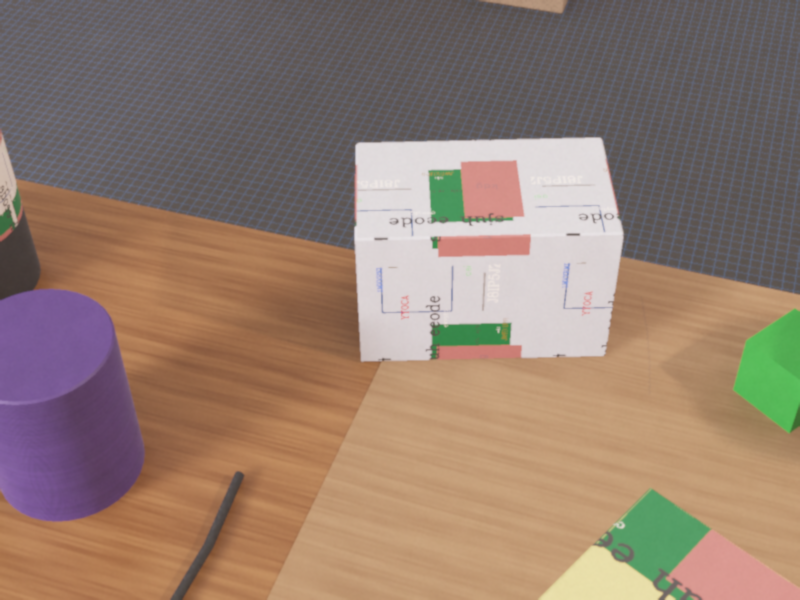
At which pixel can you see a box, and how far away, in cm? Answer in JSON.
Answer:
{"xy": [485, 249], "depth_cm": 51.4}

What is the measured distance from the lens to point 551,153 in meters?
0.548

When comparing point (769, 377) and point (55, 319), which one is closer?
point (55, 319)

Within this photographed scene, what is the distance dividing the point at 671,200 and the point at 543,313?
1434 millimetres

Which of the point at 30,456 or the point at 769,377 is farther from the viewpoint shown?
the point at 769,377

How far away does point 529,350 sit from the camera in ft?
1.829

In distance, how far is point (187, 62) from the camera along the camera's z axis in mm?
2212

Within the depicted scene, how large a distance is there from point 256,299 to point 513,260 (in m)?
0.140

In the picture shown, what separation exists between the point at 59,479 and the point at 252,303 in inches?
5.64

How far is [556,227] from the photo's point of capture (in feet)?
1.680

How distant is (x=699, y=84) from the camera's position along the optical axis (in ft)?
7.029

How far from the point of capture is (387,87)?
2148 mm

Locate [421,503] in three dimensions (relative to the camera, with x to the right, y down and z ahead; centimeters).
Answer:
(0.9, 8.4, 50.4)

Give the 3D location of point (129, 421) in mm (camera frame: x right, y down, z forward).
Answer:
(-110, 49, 497)

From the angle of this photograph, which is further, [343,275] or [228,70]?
[228,70]

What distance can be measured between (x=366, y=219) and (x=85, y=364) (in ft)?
0.432

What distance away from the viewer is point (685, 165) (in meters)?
1.981

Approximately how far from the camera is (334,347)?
22.40 inches
